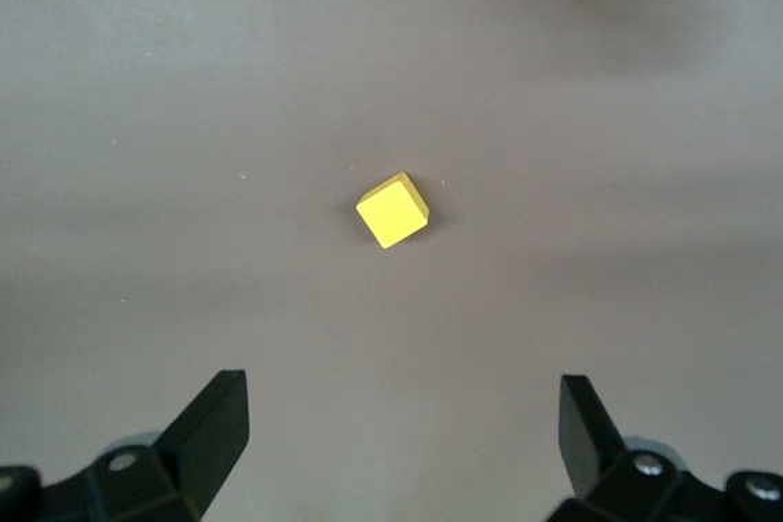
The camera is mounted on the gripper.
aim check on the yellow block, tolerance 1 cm no
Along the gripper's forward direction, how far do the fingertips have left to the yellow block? That'd be 32.5 cm.
